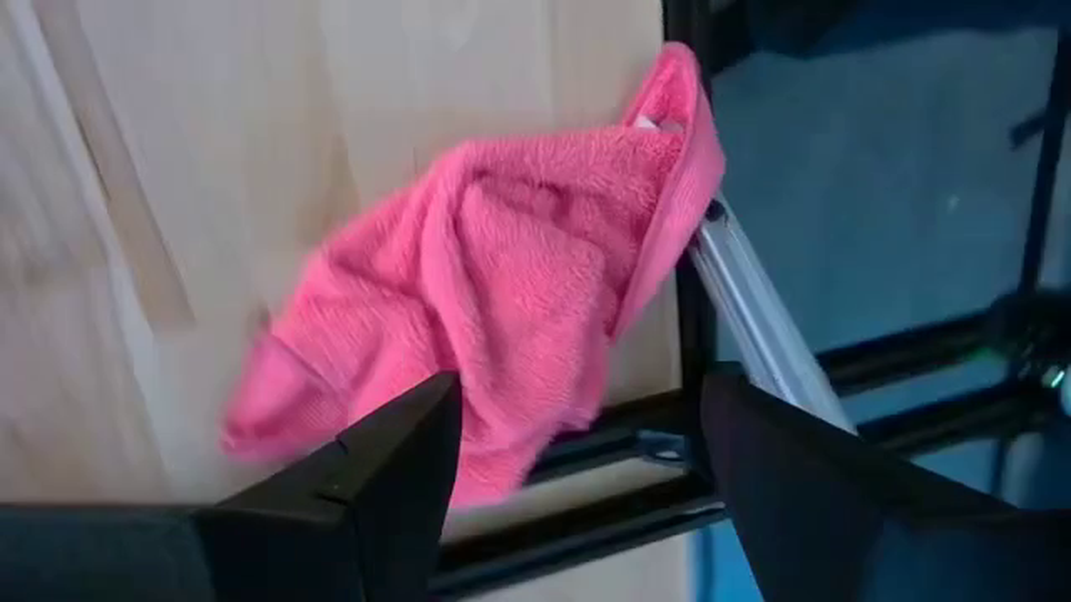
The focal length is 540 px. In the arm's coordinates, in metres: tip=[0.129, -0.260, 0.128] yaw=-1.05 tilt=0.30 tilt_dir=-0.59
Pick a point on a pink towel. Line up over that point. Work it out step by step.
Pink towel: pixel (489, 278)
Spot straight below the gripper: (489, 294)
Gap right in the picture ≈ 0.000 m
Gap up in the picture ≈ 0.006 m
Picture right, in the arm's axes = (cos(yaw), sin(yaw)) = (cos(-1.05), sin(-1.05)) = (0.498, -0.867)
Picture up, in the arm's axes = (-sin(yaw), cos(yaw)) = (0.867, 0.498)
Move = gap right × picture right + gap up × picture up = 0.000 × (0.498, -0.867) + 0.006 × (0.867, 0.498) = (0.005, 0.003) m
New position = tip + move = (0.129, -0.260) + (0.005, 0.003) = (0.134, -0.257) m
Distance to move = √(0.005² + 0.003²) = 0.006 m
Lined up before moving (within 0.02 m)? 0.006 < 0.02, so yes
